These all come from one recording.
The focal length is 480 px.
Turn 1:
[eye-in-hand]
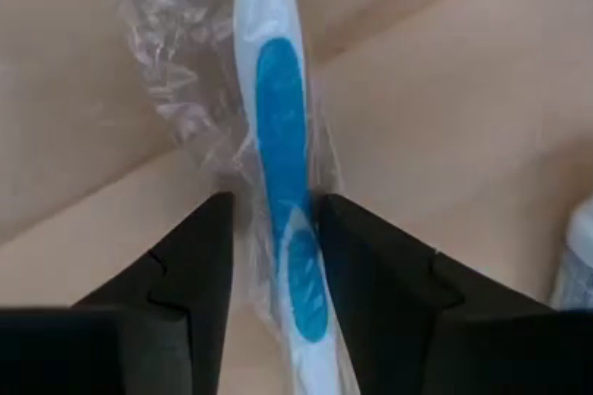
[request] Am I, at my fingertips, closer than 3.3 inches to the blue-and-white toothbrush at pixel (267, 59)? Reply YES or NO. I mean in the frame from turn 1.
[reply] YES.
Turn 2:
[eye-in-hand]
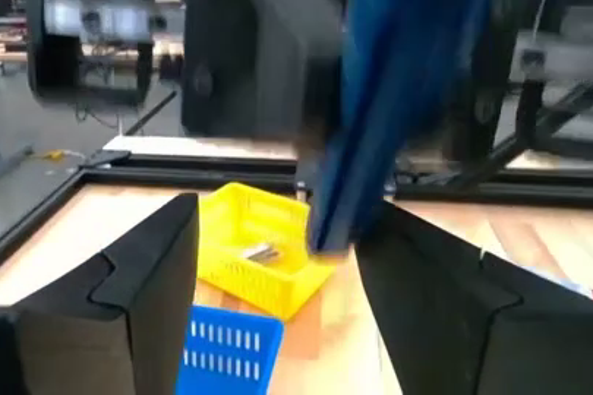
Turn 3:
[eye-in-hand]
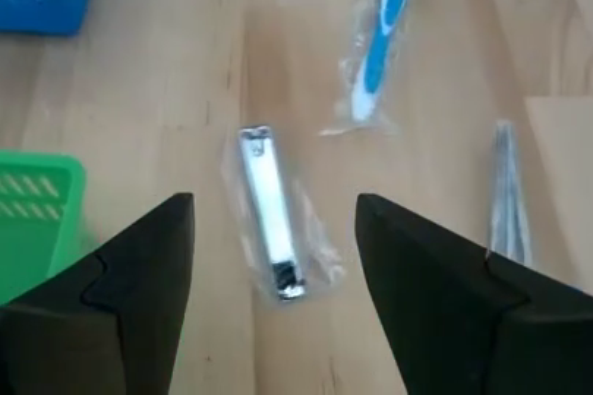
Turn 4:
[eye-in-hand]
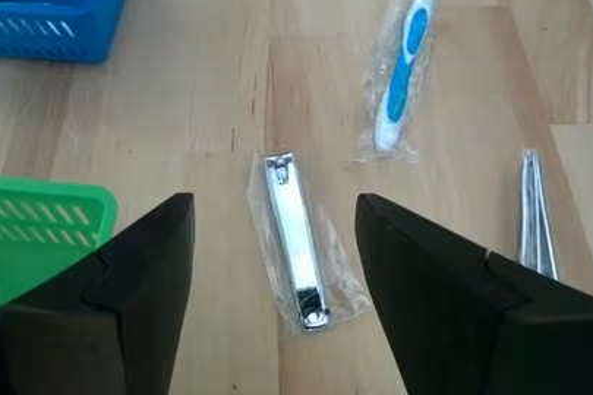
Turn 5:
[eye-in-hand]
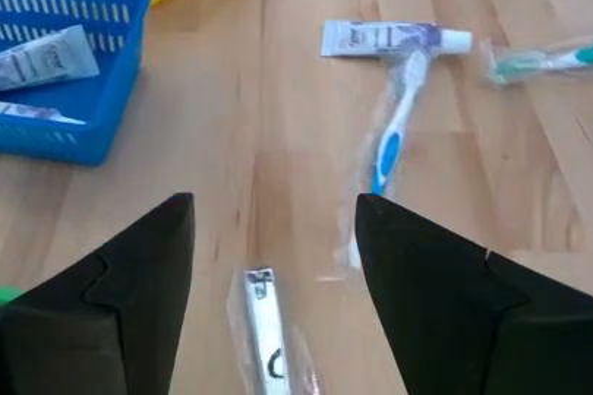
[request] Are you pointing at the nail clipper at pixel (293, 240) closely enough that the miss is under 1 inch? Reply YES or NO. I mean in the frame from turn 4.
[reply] NO.
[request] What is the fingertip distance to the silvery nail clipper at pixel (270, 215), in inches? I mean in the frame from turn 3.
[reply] 3.9 inches.
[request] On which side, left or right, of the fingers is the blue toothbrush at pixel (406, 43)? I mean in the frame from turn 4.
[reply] Right.
